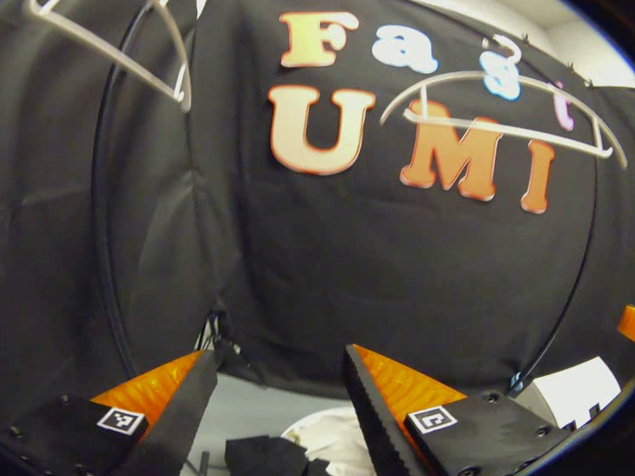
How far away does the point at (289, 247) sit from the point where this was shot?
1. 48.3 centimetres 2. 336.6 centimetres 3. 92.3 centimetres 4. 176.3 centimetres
3.

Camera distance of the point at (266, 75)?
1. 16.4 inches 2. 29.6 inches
2.

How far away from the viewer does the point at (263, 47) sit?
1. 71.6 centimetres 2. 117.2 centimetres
1.

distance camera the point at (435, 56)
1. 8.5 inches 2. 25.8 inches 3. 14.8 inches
2.

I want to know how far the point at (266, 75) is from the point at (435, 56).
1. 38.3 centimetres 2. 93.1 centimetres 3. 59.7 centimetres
3.

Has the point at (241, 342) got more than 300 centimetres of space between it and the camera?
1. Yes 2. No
2.

